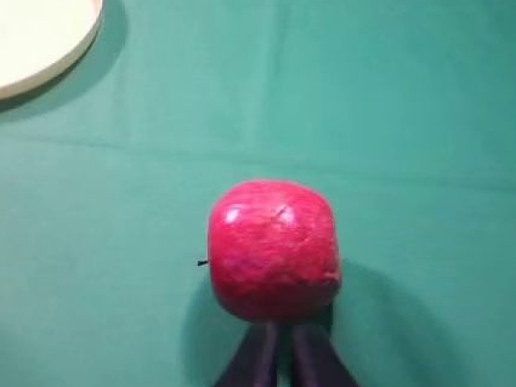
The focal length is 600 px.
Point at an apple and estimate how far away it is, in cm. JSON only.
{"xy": [273, 254], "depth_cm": 29.4}
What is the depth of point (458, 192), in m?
0.391
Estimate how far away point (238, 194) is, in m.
0.315
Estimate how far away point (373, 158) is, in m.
0.411
